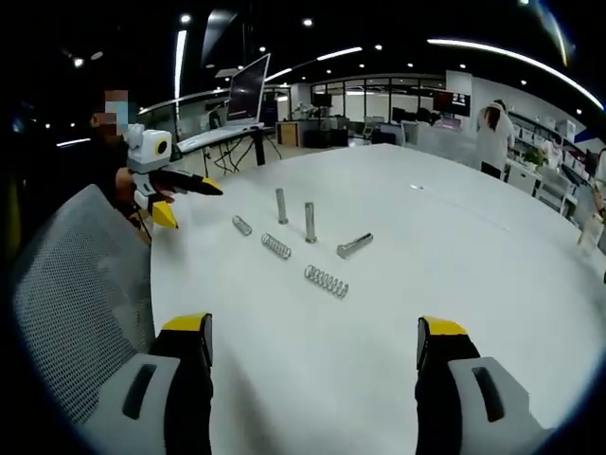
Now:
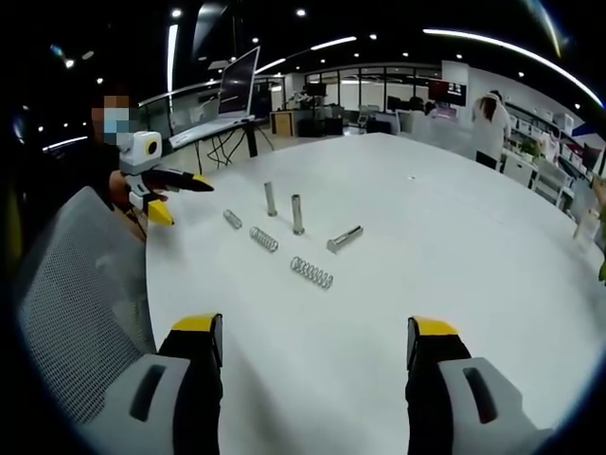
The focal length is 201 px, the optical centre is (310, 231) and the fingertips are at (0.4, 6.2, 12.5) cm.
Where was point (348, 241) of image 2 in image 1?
[357, 247]
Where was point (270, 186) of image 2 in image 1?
[281, 192]
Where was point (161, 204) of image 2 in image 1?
[166, 206]
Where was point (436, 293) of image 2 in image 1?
[445, 296]
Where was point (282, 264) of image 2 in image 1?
[295, 272]
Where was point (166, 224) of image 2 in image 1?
[170, 227]
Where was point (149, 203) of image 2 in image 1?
[154, 204]
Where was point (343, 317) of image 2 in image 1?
[356, 324]
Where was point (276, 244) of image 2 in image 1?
[289, 251]
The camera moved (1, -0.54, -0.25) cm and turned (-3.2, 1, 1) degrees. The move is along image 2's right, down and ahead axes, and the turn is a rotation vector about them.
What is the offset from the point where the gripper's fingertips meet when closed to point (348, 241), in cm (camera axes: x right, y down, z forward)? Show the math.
Match in image 1: (357, 247)
Lens distortion: small
Without the rotation = (357, 247) rotated by (3.2, -1, -1) degrees = (353, 235)
Shift in y = 235 - 241 = -6 px, too small to triangulate
Depth by eye ≈ 27.1 cm
Right of the camera = (x - centre x) × depth / focal length = (348 - 310) × 27.1 / 201 = 5.1 cm
Down from the camera = (y - centre y) × depth / focal length = (241 - 231) × 27.1 / 201 = 1.3 cm
Offset = (right, down, depth) - fingertips = (5.1, 1.3, 27.1) - (0.4, 6.2, 12.5) = (4.7, -4.9, 14.6) cm
Between the fingers? no
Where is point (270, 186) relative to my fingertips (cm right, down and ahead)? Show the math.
Match in image 1: (281, 192)
Lens distortion: small
Without the rotation = (281, 192) rotated by (3.2, -1, -1) degrees = (276, 181)
Shift in x = 276 - 270 = 6 px, too small to triangulate
Depth by eye ≈ 30.4 cm
Right of the camera ≈ -6.3 cm
Down from the camera ≈ -7.1 cm
Offset = (right, down, depth) - fingertips = (-6.3, -7.1, 30.4) - (0.4, 6.2, 12.5) = (-6.7, -13.3, 17.9) cm
Between the fingers? no
